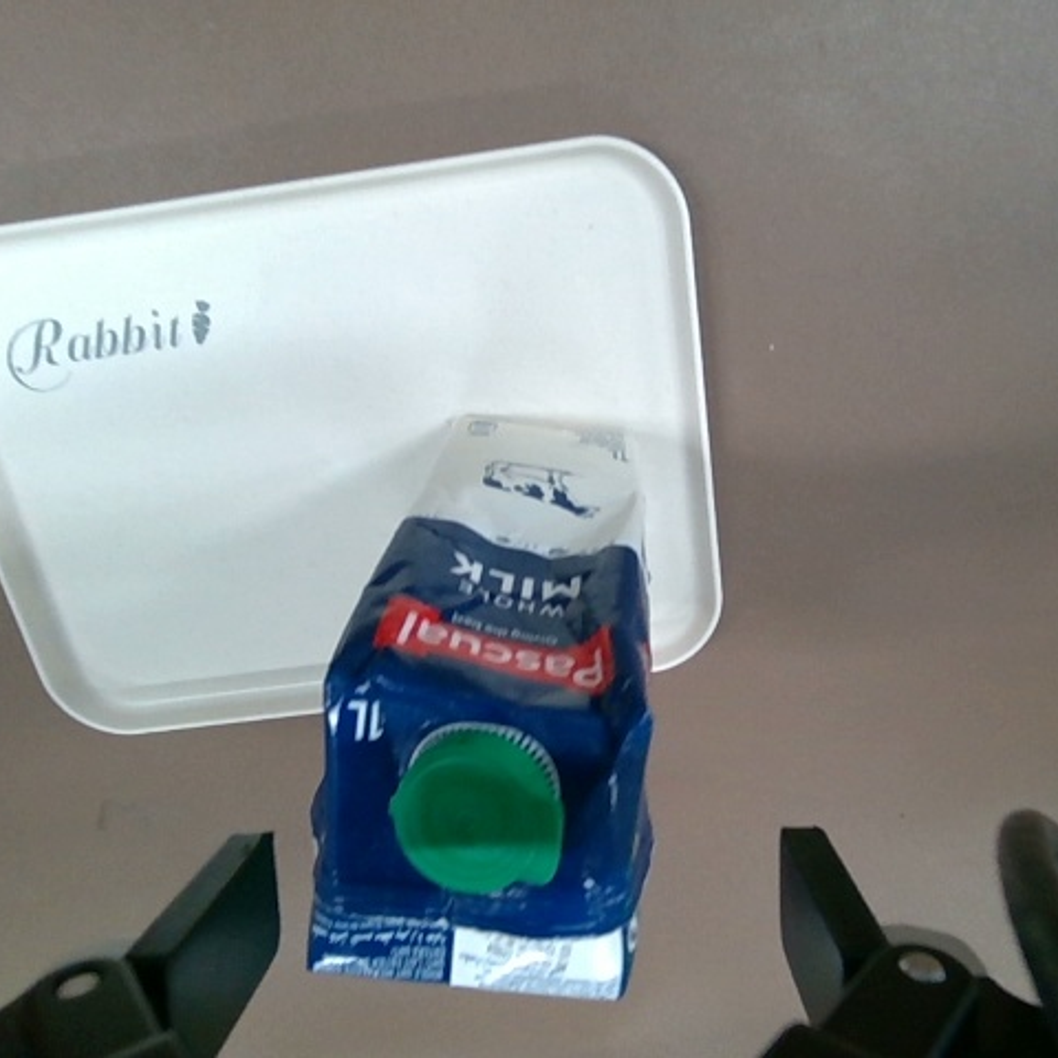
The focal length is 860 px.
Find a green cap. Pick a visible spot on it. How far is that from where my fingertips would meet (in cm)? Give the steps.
Where the fingertips would meet: pixel (528, 843), depth ≈ 16.4 cm
Green cap: pixel (479, 814), depth ≈ 16.6 cm
Ahead = object depth - fingertip depth = 16.6 - 16.4 = 0.2 cm
Right of the fingertips ≈ -1.0 cm
Down from the fingertips ≈ -0.5 cm
Total distance = √(ahead² + right² + down²) = √(0.2² + (-1.0)² + (-0.5)²) = 1.1 cm
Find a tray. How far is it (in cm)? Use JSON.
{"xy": [195, 397], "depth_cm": 34.5}
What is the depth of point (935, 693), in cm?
39.8
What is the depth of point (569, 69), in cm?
30.7
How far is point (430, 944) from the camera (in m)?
0.182
